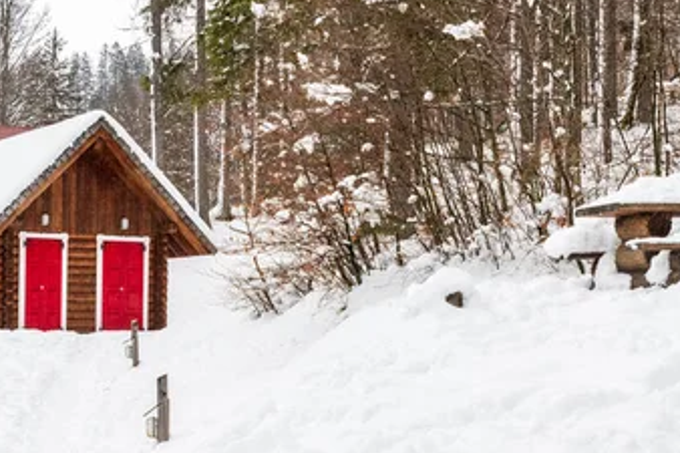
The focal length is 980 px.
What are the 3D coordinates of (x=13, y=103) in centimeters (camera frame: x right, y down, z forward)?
(-1503, -561, 4608)

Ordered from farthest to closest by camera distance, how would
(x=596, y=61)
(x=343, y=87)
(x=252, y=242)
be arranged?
(x=596, y=61), (x=252, y=242), (x=343, y=87)

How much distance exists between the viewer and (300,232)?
12691mm

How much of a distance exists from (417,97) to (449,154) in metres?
0.74

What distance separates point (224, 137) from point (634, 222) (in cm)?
1971

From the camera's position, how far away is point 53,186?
2013 centimetres

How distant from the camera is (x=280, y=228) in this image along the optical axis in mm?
13149

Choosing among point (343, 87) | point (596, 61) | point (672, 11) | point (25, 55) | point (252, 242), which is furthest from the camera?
point (25, 55)

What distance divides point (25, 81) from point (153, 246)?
29.0 meters

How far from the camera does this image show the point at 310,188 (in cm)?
1252

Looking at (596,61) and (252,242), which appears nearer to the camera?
(252,242)

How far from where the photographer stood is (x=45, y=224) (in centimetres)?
1994

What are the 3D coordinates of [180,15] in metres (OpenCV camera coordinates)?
(-4.24, -5.59, 26.63)

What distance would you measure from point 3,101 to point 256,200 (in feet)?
104

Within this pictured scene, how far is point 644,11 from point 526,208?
212 inches

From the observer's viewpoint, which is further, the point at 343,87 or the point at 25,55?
the point at 25,55

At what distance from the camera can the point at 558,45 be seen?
10.4 meters

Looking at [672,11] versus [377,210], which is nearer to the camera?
[377,210]

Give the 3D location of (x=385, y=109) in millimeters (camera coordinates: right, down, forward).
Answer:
(530, -1354, 11535)

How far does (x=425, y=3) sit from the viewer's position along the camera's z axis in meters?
12.3

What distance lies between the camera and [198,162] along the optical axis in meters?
27.0

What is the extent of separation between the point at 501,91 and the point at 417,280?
9.18ft

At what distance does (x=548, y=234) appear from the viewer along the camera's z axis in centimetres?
976
